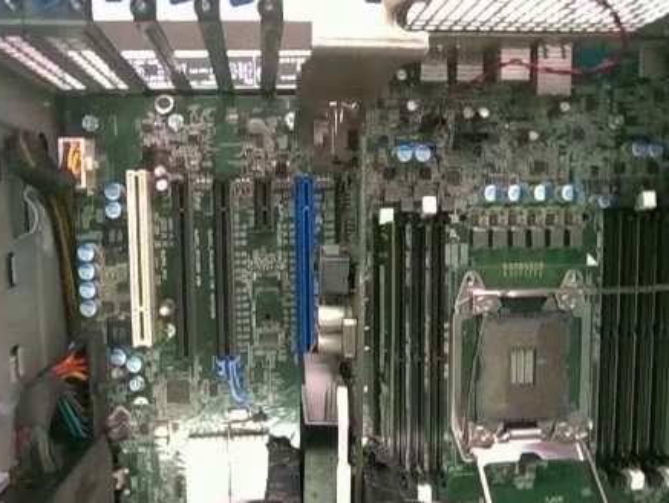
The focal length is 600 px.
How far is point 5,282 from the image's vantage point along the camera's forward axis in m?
0.232

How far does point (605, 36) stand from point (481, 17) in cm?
6.9

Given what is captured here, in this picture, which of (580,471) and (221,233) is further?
(580,471)

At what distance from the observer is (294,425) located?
311mm

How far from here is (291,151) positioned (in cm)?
30.7

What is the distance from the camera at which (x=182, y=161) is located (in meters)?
0.300

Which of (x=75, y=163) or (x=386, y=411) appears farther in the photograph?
(x=386, y=411)

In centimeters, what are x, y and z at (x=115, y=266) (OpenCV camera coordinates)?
(-11.0, 0.7, 29.7)

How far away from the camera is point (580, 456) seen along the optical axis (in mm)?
318

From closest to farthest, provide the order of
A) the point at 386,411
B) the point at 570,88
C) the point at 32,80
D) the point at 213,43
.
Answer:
the point at 213,43
the point at 32,80
the point at 570,88
the point at 386,411

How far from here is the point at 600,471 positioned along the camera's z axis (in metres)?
0.331

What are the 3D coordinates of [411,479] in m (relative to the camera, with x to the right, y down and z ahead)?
(0.040, 0.120, 0.316)

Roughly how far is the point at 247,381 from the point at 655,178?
23.8 centimetres

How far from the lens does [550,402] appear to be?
0.327 meters

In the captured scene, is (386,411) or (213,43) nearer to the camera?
(213,43)

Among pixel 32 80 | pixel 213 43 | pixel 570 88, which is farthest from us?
pixel 570 88

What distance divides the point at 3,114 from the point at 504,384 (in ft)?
0.888

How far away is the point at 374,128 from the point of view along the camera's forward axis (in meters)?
0.312

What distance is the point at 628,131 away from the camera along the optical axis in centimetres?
32.9

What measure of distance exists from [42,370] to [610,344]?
11.37 inches

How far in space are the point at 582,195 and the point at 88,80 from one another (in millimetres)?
252

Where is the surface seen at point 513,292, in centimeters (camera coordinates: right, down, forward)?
(9.3, 2.1, 31.7)

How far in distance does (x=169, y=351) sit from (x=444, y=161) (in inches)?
6.77
